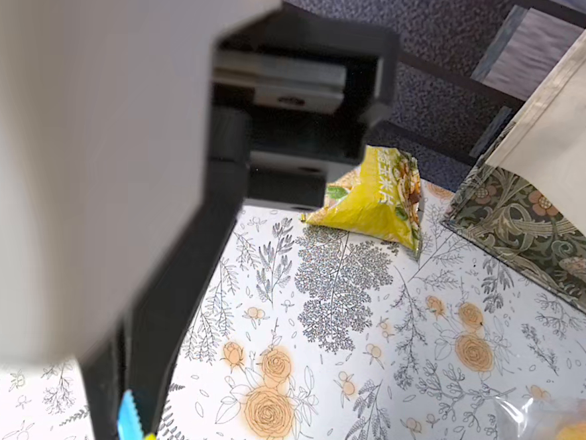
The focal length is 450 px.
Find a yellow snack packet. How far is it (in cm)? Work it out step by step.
Pixel: (373, 198)
Opposite edges: (360, 232), (386, 147)
Apparent span = √((386 - 360)² + (232 - 147)²) = 89 px
True span ≈ 9.7 cm
Distance from the camera = focal length · true span / apparent span = 450 · 9.7 / 89 = 49.0 cm
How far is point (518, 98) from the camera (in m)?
0.51
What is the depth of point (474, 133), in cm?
55.9
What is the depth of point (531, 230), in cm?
47.6
